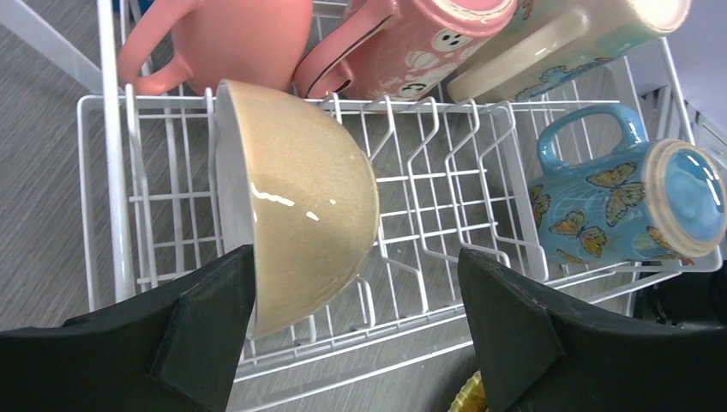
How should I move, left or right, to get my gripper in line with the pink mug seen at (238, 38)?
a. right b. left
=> b.
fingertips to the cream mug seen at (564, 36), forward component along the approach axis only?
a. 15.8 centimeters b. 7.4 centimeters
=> a.
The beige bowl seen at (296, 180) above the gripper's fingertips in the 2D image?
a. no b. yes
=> b.
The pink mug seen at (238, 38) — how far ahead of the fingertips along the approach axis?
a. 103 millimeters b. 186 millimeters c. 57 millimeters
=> a.
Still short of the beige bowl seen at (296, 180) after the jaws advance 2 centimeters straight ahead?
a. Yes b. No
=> b.
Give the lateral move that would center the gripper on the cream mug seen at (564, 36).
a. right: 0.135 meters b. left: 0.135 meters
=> a.
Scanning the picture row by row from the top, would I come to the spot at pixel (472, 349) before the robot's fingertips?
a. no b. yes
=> a.
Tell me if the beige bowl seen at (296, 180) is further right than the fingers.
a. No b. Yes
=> a.
